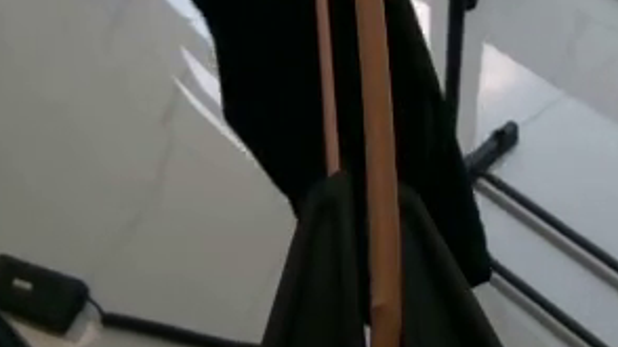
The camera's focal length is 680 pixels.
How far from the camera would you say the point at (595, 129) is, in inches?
45.3
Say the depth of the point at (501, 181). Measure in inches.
44.3
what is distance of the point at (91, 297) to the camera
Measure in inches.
44.1
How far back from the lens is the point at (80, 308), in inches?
43.6
